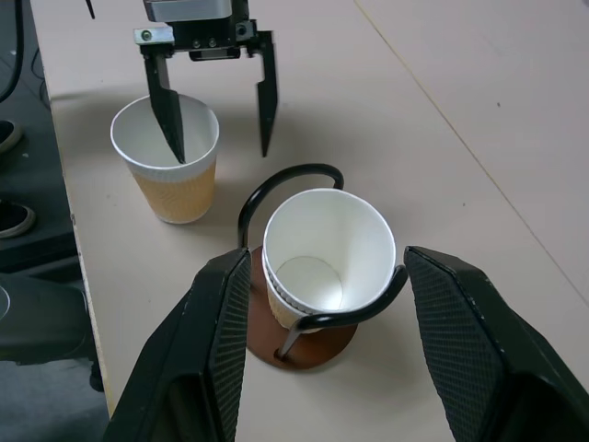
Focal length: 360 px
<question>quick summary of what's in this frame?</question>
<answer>A wrist-camera view of a pale tabletop with a white-and-tan cup in a black-railed stand on a brown round base, a similar cup to its left, and another gripper reaching in from the top.</answer>
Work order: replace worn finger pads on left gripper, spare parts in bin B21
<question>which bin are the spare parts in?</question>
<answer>Bin B21</answer>
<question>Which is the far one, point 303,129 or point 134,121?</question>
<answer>Point 303,129.</answer>
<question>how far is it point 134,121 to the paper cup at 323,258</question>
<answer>Roughly 181 mm.</answer>
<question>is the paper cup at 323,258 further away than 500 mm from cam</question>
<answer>No.</answer>
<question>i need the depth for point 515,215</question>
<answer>Roughly 375 mm.</answer>
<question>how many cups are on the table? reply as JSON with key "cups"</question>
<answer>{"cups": 2}</answer>
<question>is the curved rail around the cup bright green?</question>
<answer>No, it's black.</answer>
